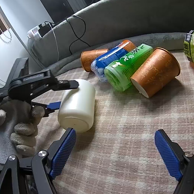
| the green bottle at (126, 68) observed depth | 21.9cm |
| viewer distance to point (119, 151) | 17.2cm |
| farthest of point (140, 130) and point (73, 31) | point (73, 31) |
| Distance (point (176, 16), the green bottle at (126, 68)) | 23.4cm |
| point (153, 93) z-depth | 18.8cm |
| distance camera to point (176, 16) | 21.2cm |
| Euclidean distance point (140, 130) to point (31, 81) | 19.3cm |
